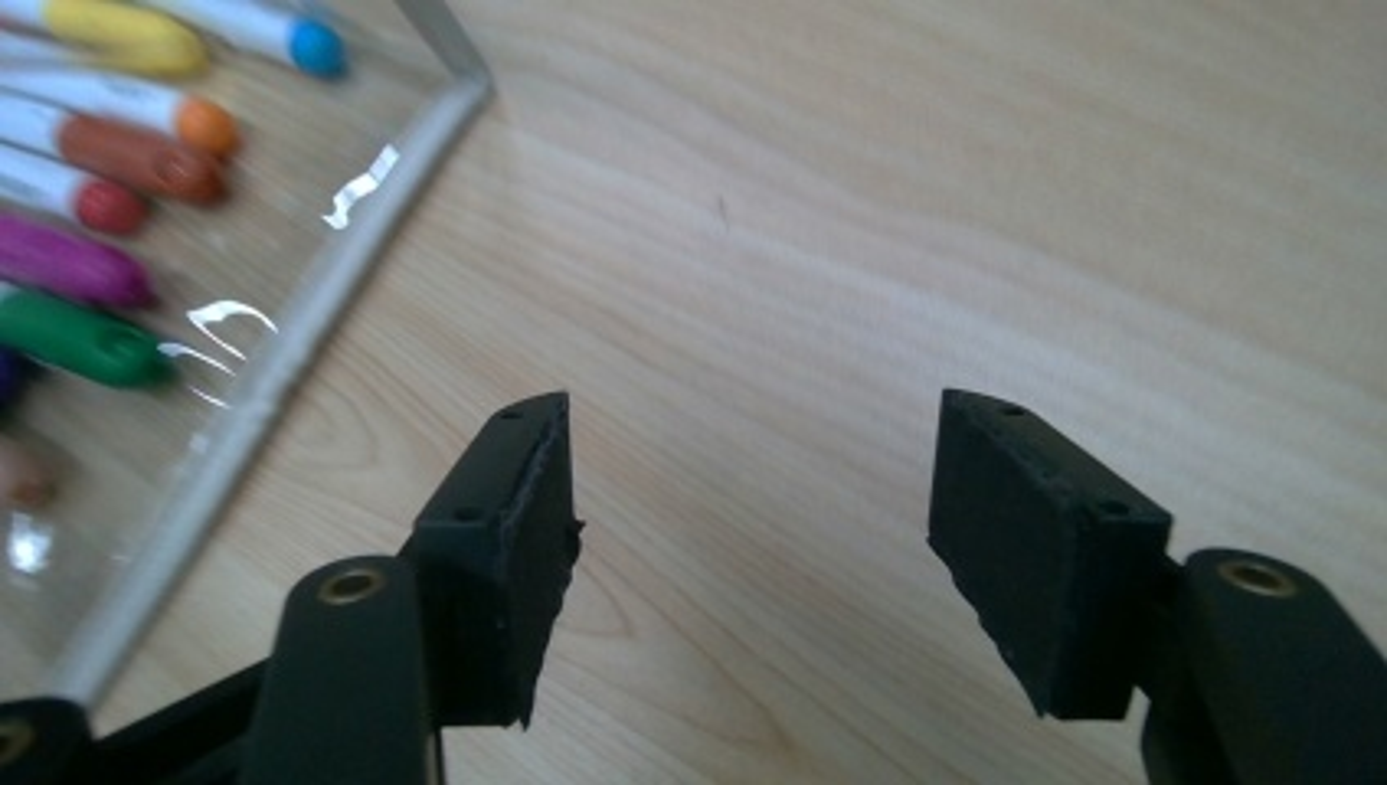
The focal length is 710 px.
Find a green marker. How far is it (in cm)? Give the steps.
Position in the image: (63, 335)
Opposite edges: (70, 372), (90, 313)
Size in pixels = √((90 - 70)² + (372 - 313)²) = 62 px
Real size ≈ 1.5 cm
Depth = focal length · real size / size in pixels = 710 · 1.5 / 62 = 17.2 cm
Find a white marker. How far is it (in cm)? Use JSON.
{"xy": [292, 40], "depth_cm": 20.2}
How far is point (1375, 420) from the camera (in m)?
0.154
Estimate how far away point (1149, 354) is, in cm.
16.3
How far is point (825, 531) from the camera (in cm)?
15.8
